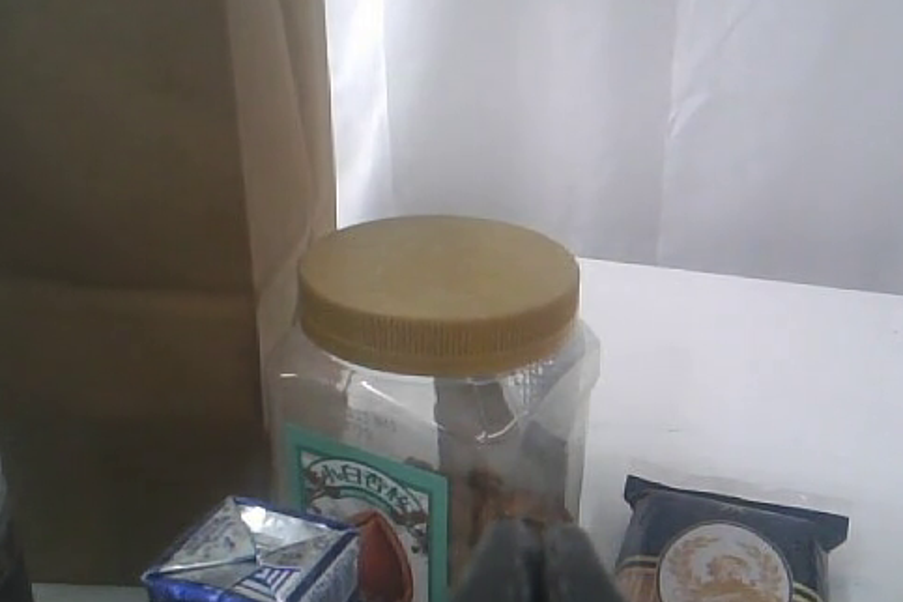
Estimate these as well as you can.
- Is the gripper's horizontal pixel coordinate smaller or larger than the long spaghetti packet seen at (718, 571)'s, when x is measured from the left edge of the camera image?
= smaller
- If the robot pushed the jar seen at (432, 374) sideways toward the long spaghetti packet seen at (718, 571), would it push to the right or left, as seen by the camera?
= right
